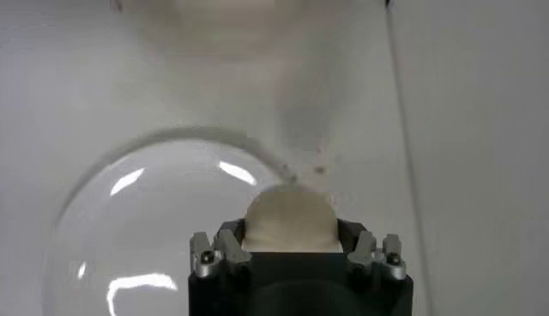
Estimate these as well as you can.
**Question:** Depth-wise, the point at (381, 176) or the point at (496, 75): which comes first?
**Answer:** point at (496, 75)

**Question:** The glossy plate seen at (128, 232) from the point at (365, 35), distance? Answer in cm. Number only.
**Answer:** 42.8

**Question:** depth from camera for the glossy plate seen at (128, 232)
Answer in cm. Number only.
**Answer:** 33.7

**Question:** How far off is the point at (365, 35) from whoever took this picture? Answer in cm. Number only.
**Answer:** 42.7

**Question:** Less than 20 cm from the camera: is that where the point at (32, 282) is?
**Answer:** nope

